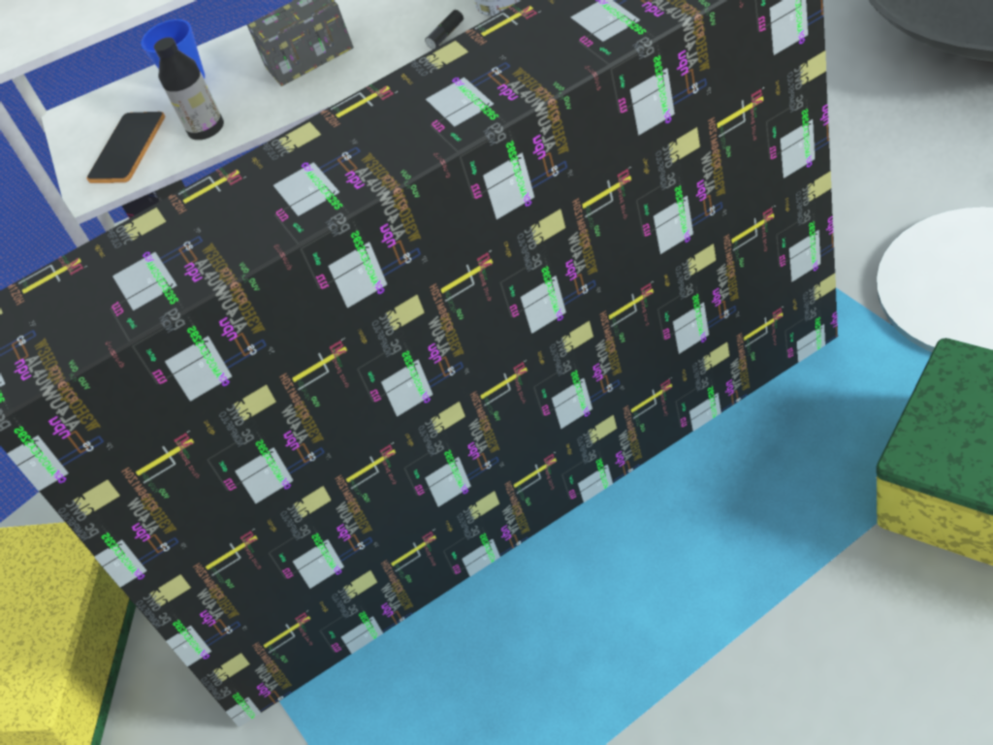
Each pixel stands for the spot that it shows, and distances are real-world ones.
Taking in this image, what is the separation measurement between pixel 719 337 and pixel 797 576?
97 millimetres

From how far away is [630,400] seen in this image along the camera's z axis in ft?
1.687

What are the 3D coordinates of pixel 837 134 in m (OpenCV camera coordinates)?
(0.167, -0.117, 0.646)

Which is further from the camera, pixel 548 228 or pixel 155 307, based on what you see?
pixel 548 228

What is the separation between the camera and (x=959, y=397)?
19.11 inches

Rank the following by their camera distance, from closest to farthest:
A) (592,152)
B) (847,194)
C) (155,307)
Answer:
(155,307)
(592,152)
(847,194)

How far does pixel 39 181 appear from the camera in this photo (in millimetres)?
1797

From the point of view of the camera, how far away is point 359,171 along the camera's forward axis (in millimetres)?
400

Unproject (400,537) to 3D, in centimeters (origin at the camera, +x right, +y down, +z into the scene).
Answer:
(-3.6, 6.1, 49.1)

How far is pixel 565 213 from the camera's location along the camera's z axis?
43.4cm

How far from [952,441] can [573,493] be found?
147mm

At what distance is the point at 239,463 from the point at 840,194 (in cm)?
33.2

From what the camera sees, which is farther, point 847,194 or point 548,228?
point 847,194

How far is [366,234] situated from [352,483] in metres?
0.103

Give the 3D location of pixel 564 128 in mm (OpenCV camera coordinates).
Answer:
(21, -76, 412)

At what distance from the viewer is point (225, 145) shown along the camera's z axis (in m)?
1.894

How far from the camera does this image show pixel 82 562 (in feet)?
1.742

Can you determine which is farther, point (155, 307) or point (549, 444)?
point (549, 444)

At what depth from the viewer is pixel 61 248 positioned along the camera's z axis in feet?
7.376

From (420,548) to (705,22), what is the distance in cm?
21.8

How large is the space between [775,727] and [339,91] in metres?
1.582

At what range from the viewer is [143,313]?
1.249 ft

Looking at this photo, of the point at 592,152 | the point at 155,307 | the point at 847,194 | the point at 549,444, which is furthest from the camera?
the point at 847,194
